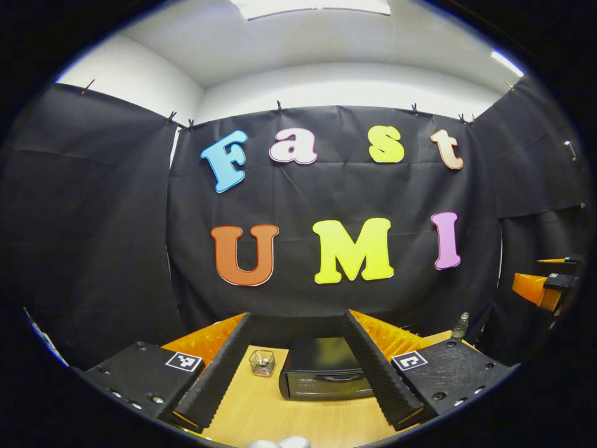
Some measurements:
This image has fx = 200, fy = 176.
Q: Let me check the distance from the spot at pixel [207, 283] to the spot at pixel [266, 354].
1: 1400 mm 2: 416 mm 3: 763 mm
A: 2
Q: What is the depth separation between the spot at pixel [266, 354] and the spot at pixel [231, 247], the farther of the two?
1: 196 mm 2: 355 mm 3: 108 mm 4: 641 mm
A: 1
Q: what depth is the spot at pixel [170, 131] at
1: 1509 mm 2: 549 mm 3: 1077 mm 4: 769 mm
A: 4
